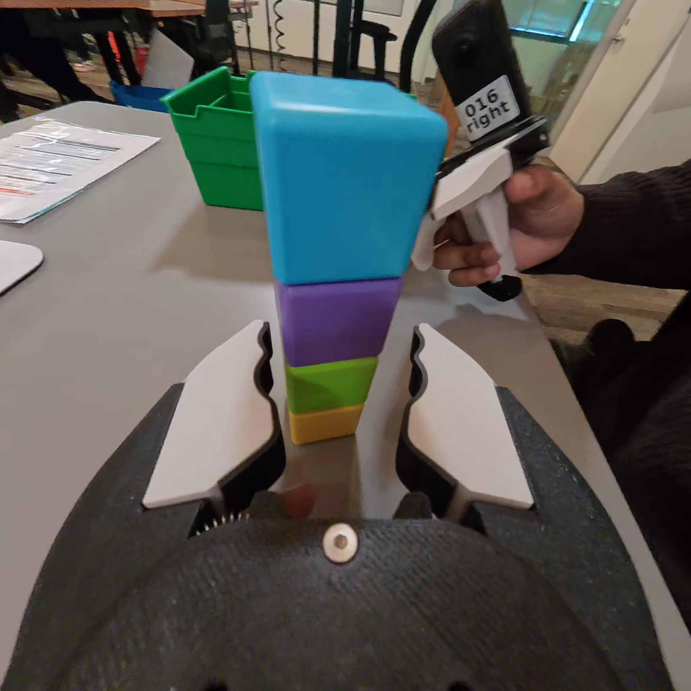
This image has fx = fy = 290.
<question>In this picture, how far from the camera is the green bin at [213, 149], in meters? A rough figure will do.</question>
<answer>It's roughly 0.31 m from the lens.</answer>
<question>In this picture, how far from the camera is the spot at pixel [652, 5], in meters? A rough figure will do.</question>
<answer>It's roughly 2.15 m from the lens.</answer>
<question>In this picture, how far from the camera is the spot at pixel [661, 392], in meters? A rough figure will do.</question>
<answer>It's roughly 0.24 m from the lens.</answer>
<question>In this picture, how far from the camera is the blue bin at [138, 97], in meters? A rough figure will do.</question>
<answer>It's roughly 2.23 m from the lens.</answer>
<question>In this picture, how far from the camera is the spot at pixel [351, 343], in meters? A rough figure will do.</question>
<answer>It's roughly 0.11 m from the lens.</answer>
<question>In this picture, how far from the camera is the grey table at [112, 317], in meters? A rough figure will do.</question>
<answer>It's roughly 0.23 m from the lens.</answer>
